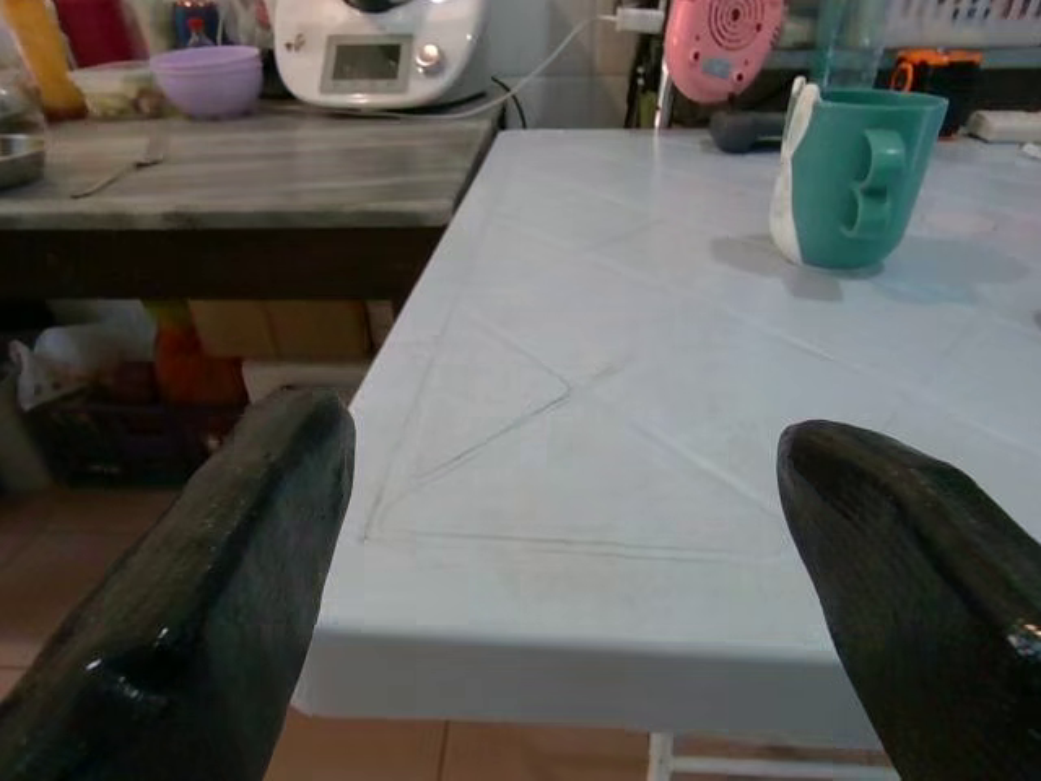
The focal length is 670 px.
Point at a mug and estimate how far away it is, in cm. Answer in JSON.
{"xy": [853, 181], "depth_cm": 35.4}
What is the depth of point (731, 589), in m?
0.191
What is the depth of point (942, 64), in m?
0.689
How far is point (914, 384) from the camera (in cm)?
29.2
